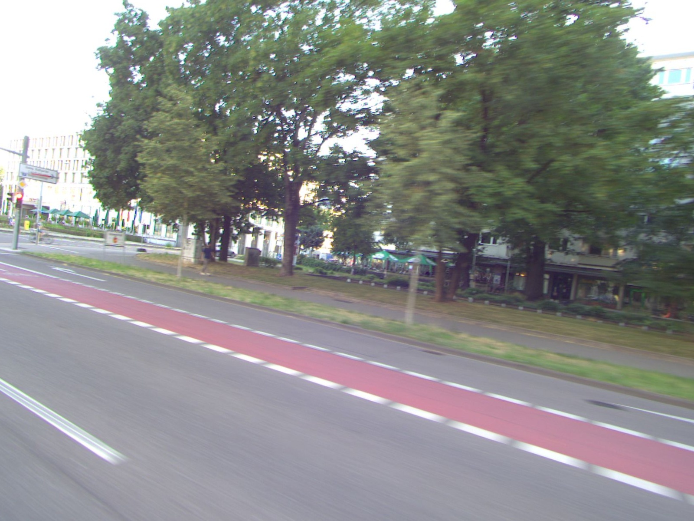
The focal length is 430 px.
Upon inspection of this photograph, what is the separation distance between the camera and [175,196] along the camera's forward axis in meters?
16.5

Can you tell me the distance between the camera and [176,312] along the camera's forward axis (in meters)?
10.1

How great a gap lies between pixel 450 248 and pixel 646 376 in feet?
17.9

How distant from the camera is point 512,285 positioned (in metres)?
47.6

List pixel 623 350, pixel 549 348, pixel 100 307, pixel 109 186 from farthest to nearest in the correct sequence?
1. pixel 109 186
2. pixel 623 350
3. pixel 549 348
4. pixel 100 307

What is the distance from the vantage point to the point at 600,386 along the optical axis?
27.9ft

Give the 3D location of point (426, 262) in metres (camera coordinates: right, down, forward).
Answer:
(8.42, 0.21, 45.79)

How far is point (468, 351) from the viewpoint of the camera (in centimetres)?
1008

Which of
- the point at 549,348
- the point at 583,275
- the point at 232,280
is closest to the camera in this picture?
the point at 549,348

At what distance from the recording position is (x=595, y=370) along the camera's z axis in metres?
9.88

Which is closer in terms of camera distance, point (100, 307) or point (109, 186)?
point (100, 307)

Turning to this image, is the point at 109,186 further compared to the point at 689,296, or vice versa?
the point at 109,186

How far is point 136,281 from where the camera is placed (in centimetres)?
1643

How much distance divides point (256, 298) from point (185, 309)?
13.3 ft

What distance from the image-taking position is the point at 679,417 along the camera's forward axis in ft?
22.7

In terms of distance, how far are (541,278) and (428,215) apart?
34.1 meters

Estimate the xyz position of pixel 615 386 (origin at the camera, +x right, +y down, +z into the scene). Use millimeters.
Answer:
(5172, 2342, 8395)

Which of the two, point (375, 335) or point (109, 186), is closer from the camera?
point (375, 335)

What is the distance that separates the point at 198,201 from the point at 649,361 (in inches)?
620

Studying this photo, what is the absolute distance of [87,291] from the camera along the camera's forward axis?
1132 cm

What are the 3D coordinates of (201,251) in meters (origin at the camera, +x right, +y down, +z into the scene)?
(-8.87, -0.55, 25.83)

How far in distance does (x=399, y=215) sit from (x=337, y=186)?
4.41 m

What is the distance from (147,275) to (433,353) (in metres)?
13.6
